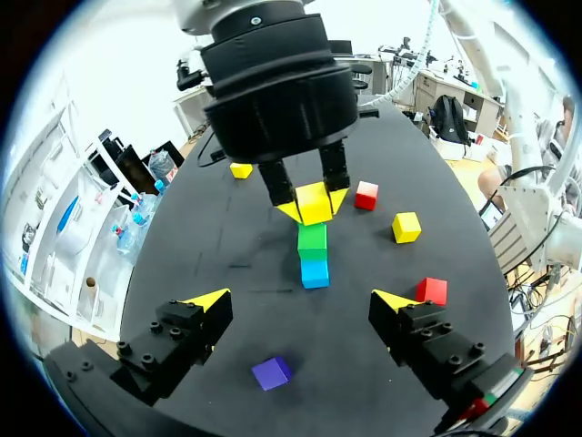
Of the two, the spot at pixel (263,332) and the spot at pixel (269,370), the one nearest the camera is the spot at pixel (269,370).
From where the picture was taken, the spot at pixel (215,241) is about 29 cm away.
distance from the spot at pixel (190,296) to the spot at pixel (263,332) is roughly 13 cm
